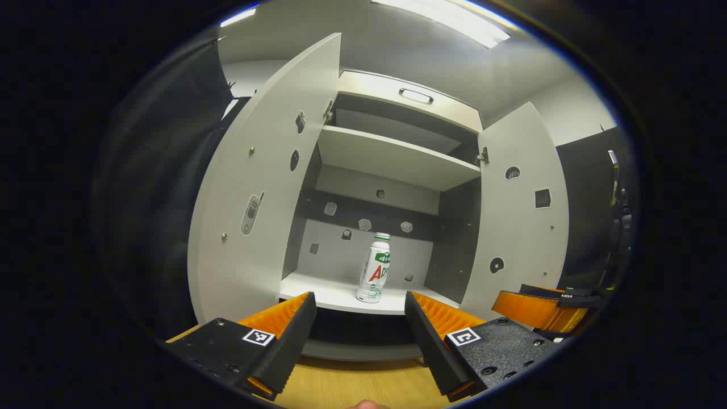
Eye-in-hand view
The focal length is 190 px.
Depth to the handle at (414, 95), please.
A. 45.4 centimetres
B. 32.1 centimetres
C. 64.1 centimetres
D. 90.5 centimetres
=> A.
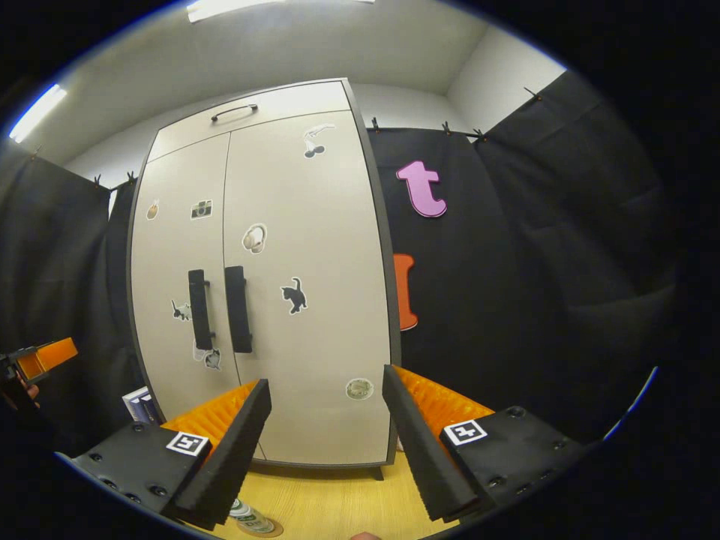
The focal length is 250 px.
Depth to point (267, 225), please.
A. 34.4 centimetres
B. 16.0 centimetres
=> A.
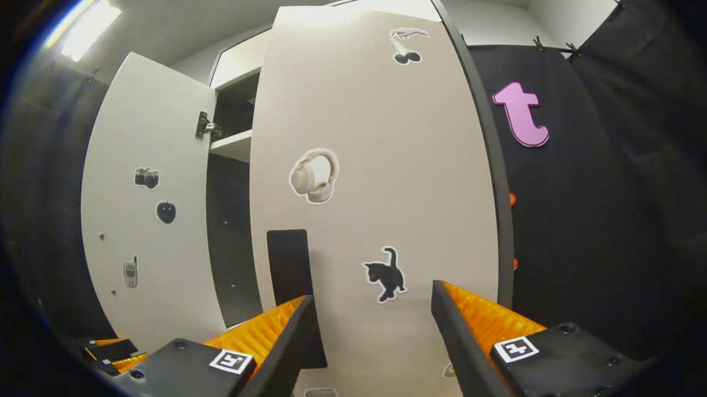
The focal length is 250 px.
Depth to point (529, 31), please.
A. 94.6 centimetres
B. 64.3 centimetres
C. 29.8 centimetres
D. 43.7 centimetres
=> A.
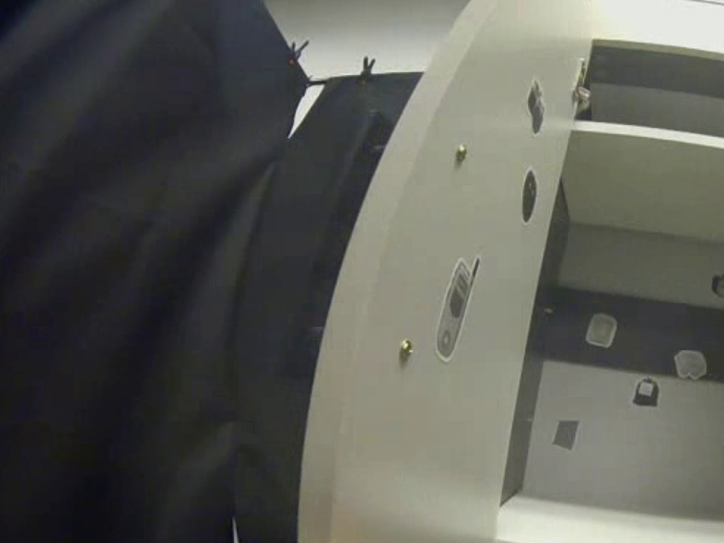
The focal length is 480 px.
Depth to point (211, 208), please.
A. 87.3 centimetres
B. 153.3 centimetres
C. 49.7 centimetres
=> A.
